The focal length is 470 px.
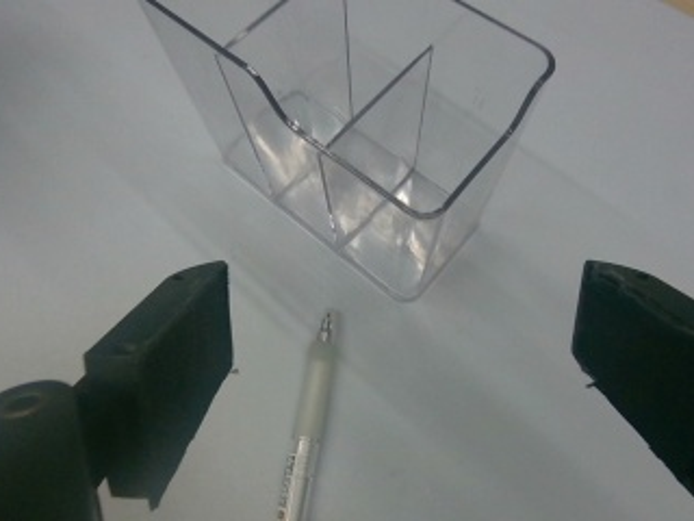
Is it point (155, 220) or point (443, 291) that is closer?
point (443, 291)

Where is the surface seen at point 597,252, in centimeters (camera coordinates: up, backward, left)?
(0.4, -22.1, -12.0)

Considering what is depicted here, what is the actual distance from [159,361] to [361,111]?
0.22 meters

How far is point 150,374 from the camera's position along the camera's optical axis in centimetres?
6.6

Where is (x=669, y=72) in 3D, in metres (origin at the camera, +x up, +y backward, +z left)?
(0.105, -0.257, -0.181)

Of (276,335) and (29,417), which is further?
(276,335)

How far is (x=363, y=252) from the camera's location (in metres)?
0.22

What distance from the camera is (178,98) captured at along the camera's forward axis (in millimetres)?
276

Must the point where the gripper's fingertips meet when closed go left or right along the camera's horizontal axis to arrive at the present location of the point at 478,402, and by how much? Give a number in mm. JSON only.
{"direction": "right", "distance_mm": 45}

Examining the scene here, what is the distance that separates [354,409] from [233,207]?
119 millimetres

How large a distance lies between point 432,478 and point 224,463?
0.285ft

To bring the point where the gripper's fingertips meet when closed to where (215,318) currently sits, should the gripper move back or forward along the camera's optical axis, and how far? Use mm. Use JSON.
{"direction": "back", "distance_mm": 24}

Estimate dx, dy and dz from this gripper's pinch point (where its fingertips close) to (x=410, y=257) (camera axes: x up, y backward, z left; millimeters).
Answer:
(8, -77, -14)

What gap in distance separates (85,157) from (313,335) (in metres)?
0.17

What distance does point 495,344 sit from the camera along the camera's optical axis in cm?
20.9

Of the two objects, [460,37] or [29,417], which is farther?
[460,37]

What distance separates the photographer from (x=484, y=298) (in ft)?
0.71

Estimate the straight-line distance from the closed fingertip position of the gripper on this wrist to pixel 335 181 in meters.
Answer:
0.06

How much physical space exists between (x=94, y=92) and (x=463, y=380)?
0.26m

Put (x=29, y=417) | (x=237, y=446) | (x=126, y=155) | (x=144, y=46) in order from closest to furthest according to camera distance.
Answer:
(x=29, y=417) < (x=237, y=446) < (x=126, y=155) < (x=144, y=46)

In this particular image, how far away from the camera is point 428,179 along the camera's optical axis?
9.57 inches

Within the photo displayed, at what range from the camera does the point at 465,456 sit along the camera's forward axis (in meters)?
0.19

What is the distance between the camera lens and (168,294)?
8.2 cm

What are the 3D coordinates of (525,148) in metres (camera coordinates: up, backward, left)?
(0.059, -0.245, -0.094)

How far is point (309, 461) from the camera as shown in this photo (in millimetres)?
191

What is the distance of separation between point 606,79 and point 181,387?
0.28 metres

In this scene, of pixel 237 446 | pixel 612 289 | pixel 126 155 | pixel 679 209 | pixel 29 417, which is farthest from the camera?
pixel 126 155
